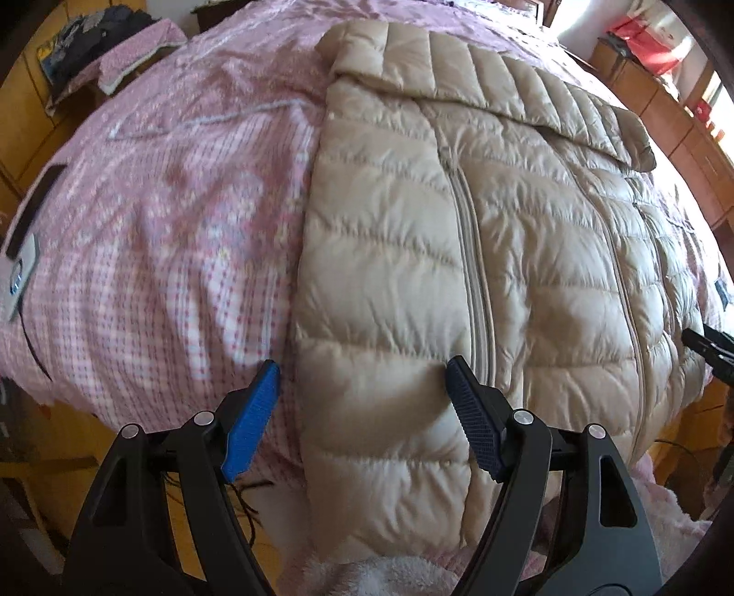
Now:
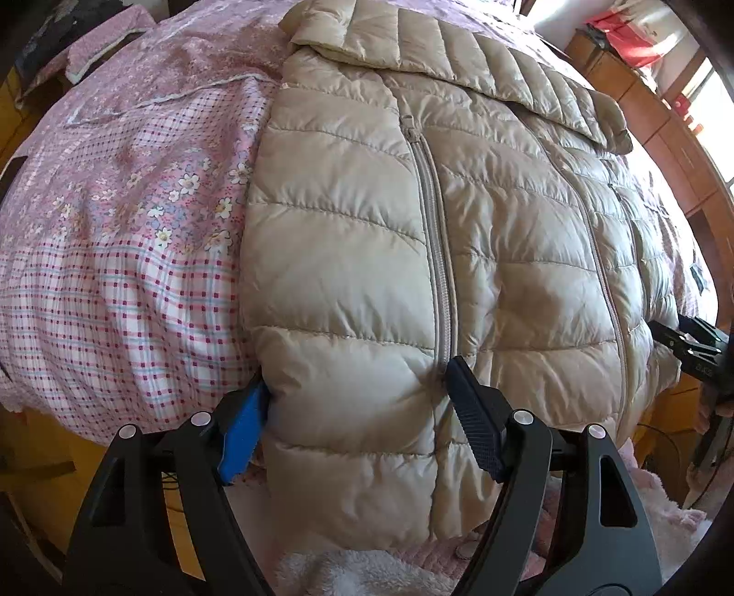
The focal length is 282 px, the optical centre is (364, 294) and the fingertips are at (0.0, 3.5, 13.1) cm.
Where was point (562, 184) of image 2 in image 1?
[587, 208]
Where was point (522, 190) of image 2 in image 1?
[550, 217]
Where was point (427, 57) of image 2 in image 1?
[460, 84]
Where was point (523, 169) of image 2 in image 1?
[551, 196]
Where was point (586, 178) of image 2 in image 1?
[611, 200]
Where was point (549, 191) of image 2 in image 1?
[575, 217]
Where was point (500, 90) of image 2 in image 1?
[530, 115]
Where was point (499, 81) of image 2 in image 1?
[528, 105]
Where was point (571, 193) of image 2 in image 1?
[596, 217]
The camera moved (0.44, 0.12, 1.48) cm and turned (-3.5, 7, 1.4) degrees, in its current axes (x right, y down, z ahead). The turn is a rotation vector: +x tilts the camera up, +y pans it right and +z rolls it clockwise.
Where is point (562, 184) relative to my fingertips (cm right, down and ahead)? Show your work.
Match in image 1: (587, 208)
Lens distortion: too large to triangulate
Estimated depth ≈ 15.4 cm
Right of the camera ≈ 14.3 cm
Down from the camera ≈ -7.9 cm
From the fingertips = (right, down, depth) − fingertips = (14.3, -7.9, 15.4) − (0.0, 3.5, 13.1) = (14.3, -11.4, 2.3) cm
Between the fingers? no
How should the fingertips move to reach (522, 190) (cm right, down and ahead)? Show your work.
Match in image 1: (550, 217)
Lens distortion: too large to triangulate
Estimated depth ≈ 13.6 cm
Right of the camera ≈ 9.1 cm
Down from the camera ≈ -6.0 cm
From the fingertips = (right, down, depth) − fingertips = (9.1, -6.0, 13.6) − (0.0, 3.5, 13.1) = (9.1, -9.5, 0.5) cm
Between the fingers? no
